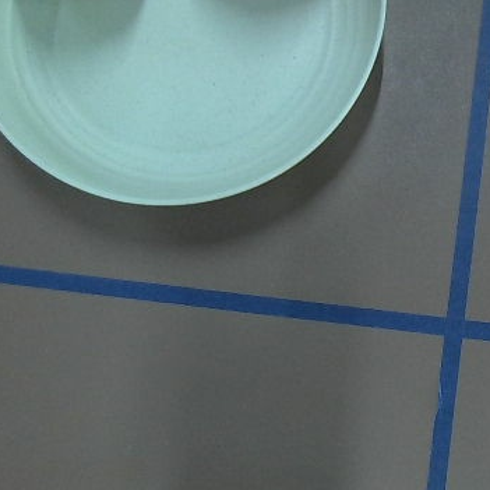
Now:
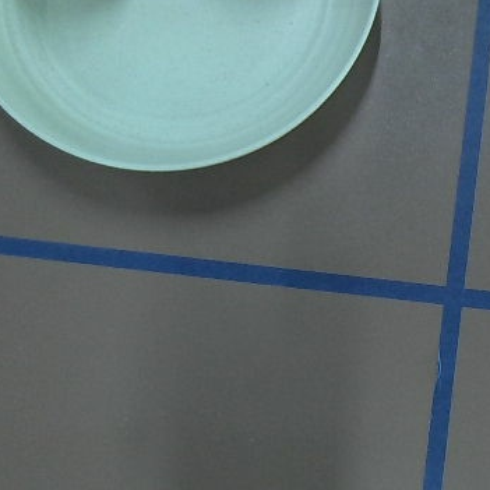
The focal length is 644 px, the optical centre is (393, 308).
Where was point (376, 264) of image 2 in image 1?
[377, 296]
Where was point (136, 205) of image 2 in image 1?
[140, 237]
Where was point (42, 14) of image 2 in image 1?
[49, 48]
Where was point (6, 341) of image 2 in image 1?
[11, 370]
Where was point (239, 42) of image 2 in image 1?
[243, 76]
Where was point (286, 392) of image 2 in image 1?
[288, 423]
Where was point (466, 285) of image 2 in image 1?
[467, 317]
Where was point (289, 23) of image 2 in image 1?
[293, 57]
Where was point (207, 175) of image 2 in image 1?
[211, 207]
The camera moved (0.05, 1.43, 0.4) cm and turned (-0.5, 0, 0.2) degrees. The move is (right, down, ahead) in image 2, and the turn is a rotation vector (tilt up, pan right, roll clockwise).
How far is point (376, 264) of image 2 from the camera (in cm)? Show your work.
Same point in image 1: (377, 296)
Lens distortion: small
Corrected for the turn = (377, 296) rotated by (0.5, 0, -0.2) degrees = (377, 290)
Disparity in y = 290 - 264 = 26 px
Pixels from centre = 290 - 308 = -18 px
Depth = (focal length * move down - pixels from centre * move ahead) / disparity = (644 * 1.43 - (-18) * 0.4) / 26 = (920.92 - (-7.2)) / 26 = 928.12 / 26 = 35.7 cm
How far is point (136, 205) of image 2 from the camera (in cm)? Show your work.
Same point in image 1: (140, 237)
Lens distortion: small
Corrected for the turn = (140, 237) rotated by (0.5, 0, -0.2) degrees = (139, 232)
Disparity in y = 232 - 205 = 27 px
Pixels from centre = 232 - 308 = -76 px
Depth = (focal length * move down - pixels from centre * move ahead) / disparity = (644 * 1.43 - (-76) * 0.4) / 27 = (920.92 - (-30.4)) / 27 = 951.32 / 27 = 35.2 cm
